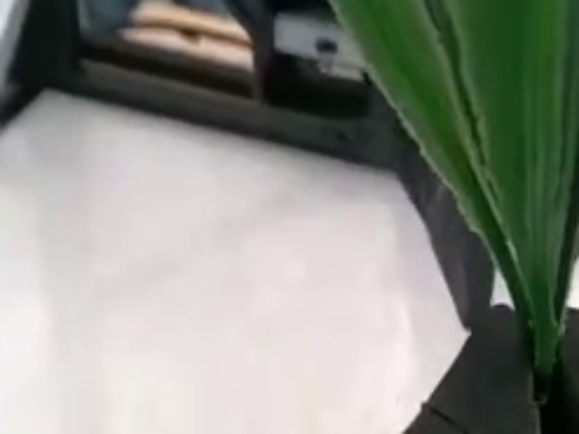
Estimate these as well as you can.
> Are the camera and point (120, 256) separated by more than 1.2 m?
no
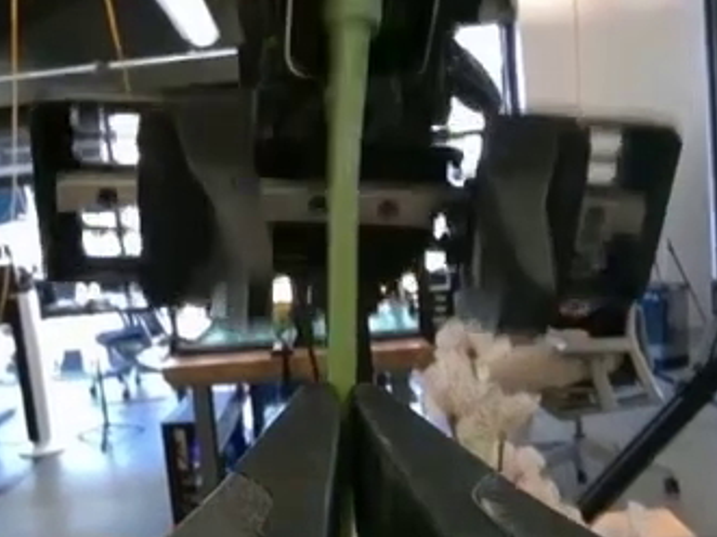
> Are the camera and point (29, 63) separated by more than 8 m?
no
